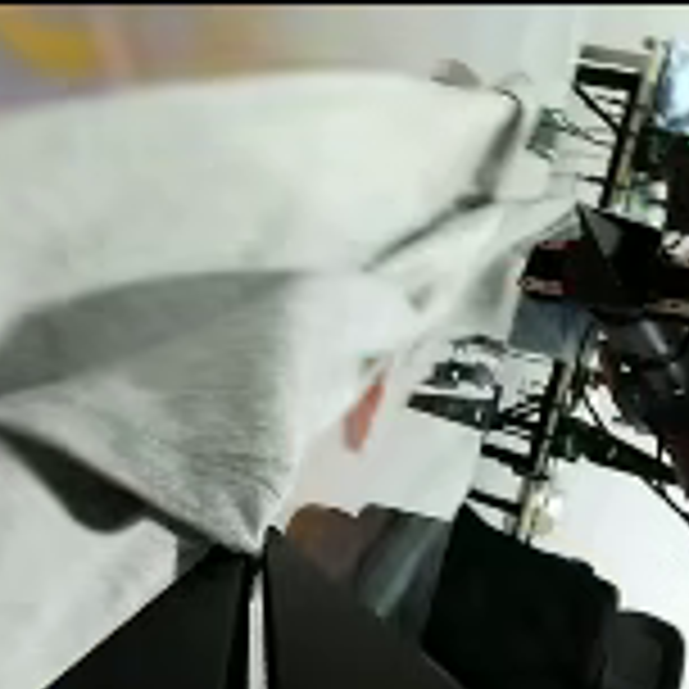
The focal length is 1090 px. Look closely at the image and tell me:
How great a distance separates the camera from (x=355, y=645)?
0.12m

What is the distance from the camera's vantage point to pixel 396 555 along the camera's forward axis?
867 mm

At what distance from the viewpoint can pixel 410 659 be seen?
0.393 feet

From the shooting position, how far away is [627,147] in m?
1.98

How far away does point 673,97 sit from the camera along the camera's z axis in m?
2.13

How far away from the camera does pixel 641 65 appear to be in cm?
202.9

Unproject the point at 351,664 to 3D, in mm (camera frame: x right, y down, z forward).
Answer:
(1, 35, 117)

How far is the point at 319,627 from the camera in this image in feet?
0.42

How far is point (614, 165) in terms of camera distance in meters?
1.99

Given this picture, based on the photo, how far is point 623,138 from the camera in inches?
78.25
